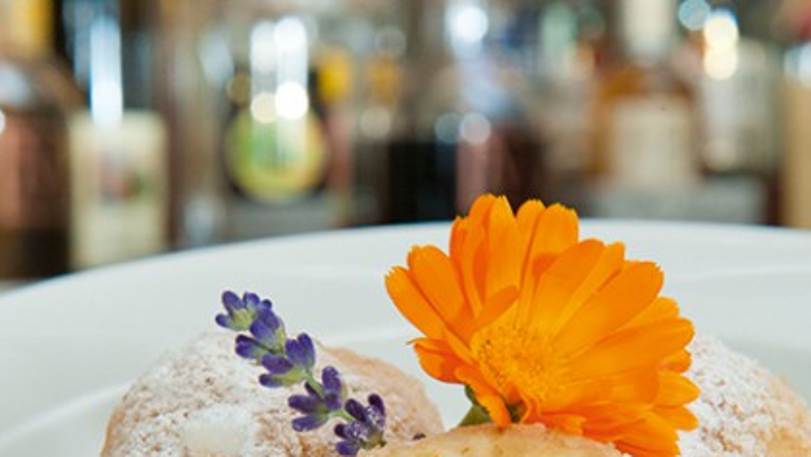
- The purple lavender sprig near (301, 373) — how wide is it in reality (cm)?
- 1.0 cm
